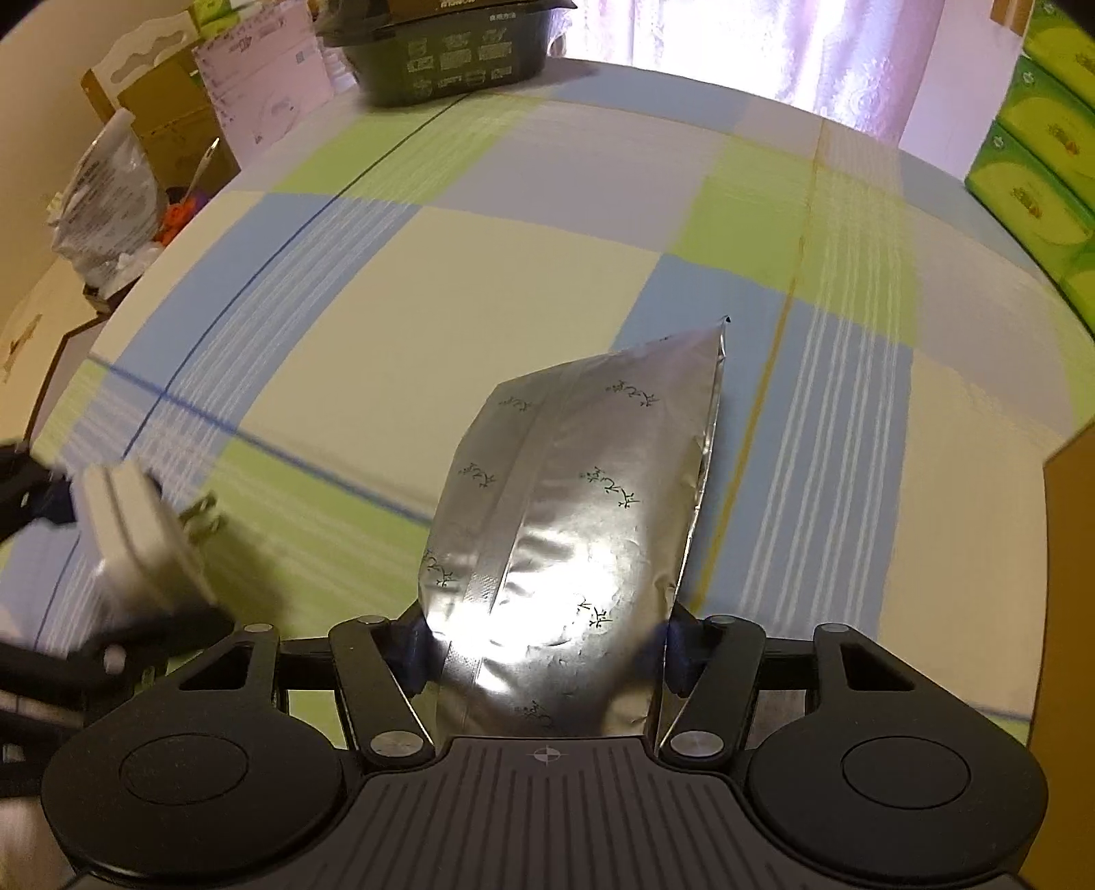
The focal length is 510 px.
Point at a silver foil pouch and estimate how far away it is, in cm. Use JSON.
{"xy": [575, 548], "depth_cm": 11.1}
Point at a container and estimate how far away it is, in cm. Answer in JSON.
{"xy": [451, 54], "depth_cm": 30.5}
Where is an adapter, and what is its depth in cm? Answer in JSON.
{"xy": [147, 540], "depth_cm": 11.5}
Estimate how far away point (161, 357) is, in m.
0.24
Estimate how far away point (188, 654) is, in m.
0.13
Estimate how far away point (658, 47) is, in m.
0.92
